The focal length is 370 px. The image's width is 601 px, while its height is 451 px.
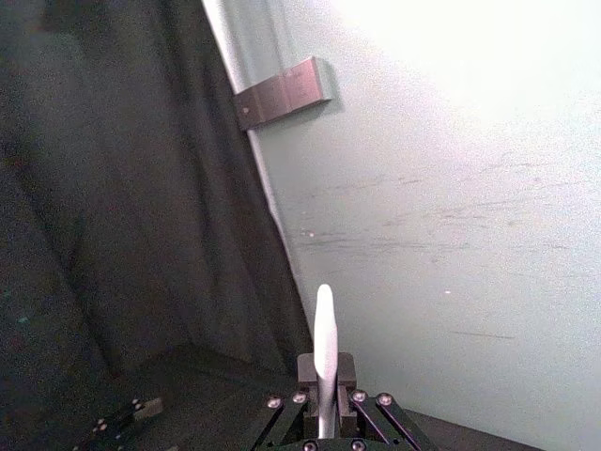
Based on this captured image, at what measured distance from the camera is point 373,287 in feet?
2.767

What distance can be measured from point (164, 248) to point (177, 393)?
32.0cm

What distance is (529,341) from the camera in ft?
2.182

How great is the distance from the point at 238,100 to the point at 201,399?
2.120 feet

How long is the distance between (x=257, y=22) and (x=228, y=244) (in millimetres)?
517

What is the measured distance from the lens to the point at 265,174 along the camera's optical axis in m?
0.937

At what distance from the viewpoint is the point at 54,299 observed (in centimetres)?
72.3

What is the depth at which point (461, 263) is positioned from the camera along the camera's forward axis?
699mm

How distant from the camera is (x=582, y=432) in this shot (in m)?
0.659

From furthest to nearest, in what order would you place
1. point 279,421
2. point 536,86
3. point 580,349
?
point 580,349 → point 536,86 → point 279,421

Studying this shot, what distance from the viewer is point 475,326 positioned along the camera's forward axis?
0.719 metres

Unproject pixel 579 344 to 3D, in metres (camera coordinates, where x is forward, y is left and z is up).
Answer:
(0.616, -0.470, -0.199)

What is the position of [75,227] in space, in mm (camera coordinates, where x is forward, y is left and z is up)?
(744, 455, -3)

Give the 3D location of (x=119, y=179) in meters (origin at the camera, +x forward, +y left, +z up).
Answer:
(0.791, 0.387, 0.100)

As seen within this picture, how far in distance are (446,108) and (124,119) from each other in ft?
2.130

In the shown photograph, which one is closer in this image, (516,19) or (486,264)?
(516,19)

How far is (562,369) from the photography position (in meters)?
0.647

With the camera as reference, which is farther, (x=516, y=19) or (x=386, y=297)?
(x=386, y=297)

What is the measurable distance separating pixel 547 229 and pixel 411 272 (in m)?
0.260

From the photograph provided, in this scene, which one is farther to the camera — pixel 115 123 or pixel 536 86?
pixel 115 123

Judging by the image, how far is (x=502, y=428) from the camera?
74.8 cm

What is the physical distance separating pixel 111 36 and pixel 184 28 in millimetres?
160

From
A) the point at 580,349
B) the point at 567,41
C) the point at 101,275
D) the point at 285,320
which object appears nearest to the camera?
the point at 567,41
